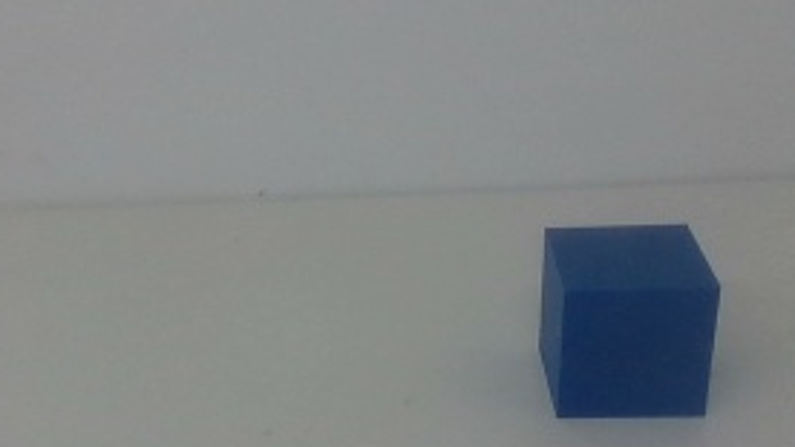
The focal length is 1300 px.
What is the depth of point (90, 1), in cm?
60.4
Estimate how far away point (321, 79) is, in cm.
61.8
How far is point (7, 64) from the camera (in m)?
0.62
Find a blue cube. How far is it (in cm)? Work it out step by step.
Location: (626, 281)
Edges: (630, 226), (630, 416)
Apparent span = 416 − 226 = 190 px
Physical span ≈ 6.9 cm
Distance from the camera = focal length × physical span ÷ apparent span = 1300 × 6.9 ÷ 190 = 47.2 cm
